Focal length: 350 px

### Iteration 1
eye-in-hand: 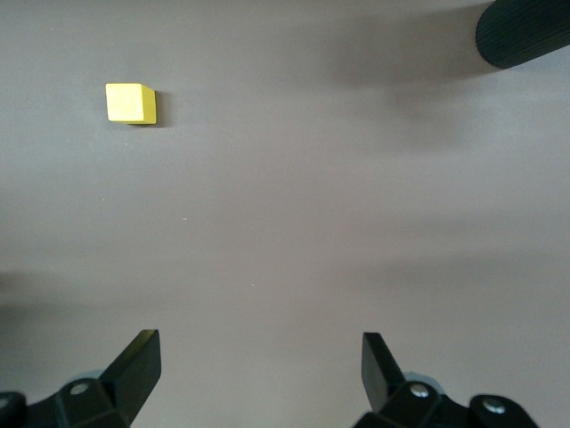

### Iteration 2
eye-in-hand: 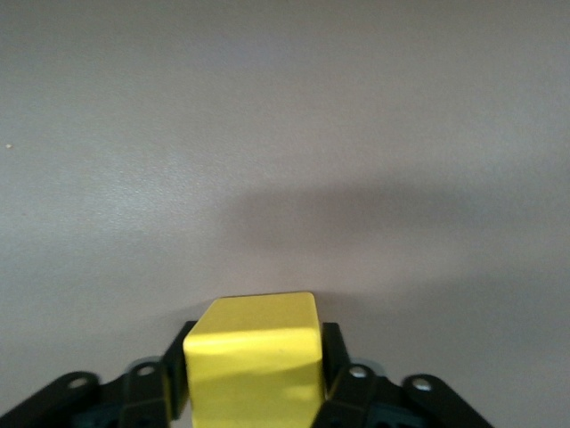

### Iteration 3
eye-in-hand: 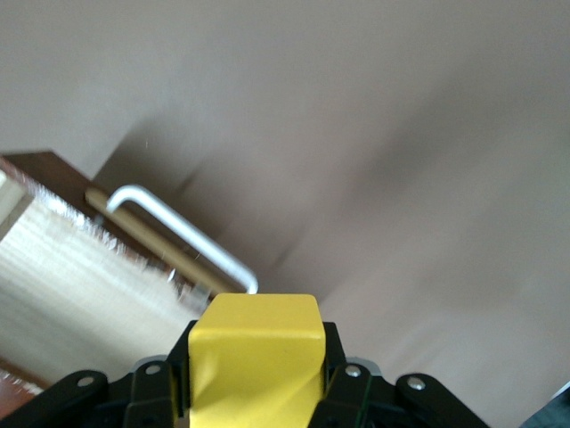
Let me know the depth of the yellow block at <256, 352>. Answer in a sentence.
The yellow block at <256, 352> sits 4.9 in from the camera.
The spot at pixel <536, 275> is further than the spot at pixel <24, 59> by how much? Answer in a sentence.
With the spot at pixel <24, 59> set to zero depth, the spot at pixel <536, 275> sits at 5.2 in.
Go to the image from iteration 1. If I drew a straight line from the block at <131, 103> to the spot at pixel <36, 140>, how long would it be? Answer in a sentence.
The spot at pixel <36, 140> lies at a distance from the block at <131, 103> of about 7.4 in.
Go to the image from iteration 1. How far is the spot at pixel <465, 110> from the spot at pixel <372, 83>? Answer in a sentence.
The direct distance between the spot at pixel <465, 110> and the spot at pixel <372, 83> works out to 5.7 in.
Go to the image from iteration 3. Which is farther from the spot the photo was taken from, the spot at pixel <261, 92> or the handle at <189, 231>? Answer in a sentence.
For the spot at pixel <261, 92> versus the handle at <189, 231>, the deeper object is the spot at pixel <261, 92>.
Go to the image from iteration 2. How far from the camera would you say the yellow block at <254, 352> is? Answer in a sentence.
The range from the camera to the yellow block at <254, 352> is 4.7 in.
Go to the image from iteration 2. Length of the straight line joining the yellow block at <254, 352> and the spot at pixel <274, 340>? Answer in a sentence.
The yellow block at <254, 352> and the spot at pixel <274, 340> sit about 0.3 in from each other.
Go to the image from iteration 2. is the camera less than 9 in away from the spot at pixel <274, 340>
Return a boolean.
true
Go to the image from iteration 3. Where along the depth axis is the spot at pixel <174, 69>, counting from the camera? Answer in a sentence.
From where the picture was taken, the spot at pixel <174, 69> is about 16.7 in away.
